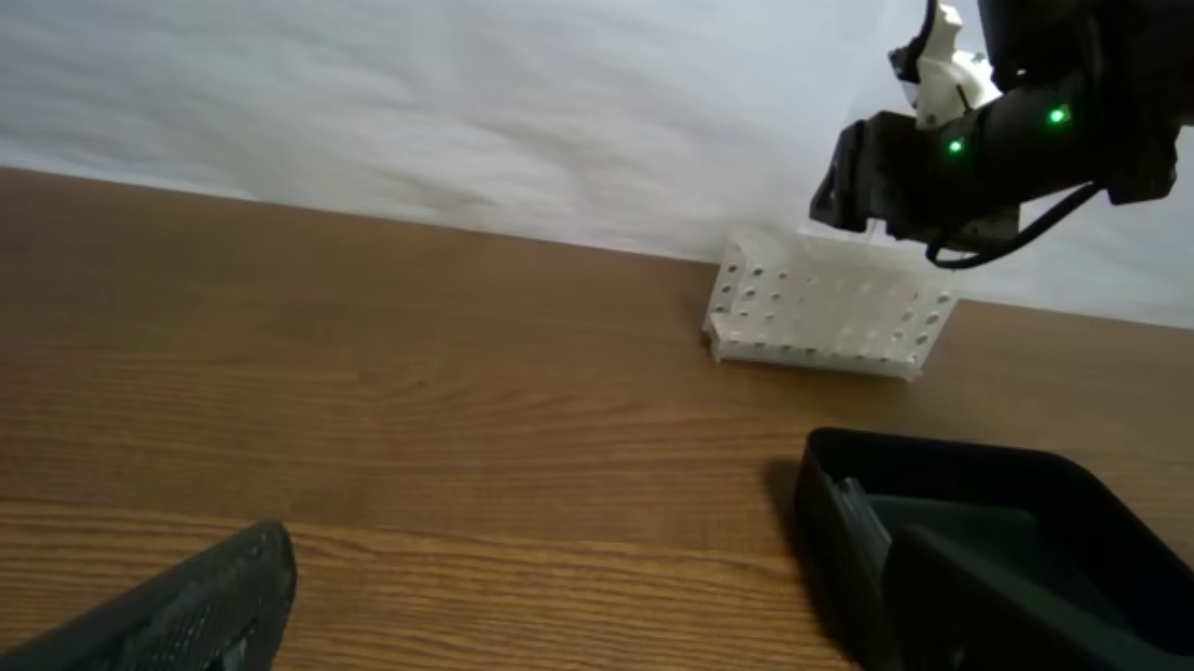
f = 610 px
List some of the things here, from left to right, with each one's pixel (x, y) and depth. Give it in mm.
- white perforated rack: [788, 299], 459 mm
- black plastic bin: [928, 554], 86 mm

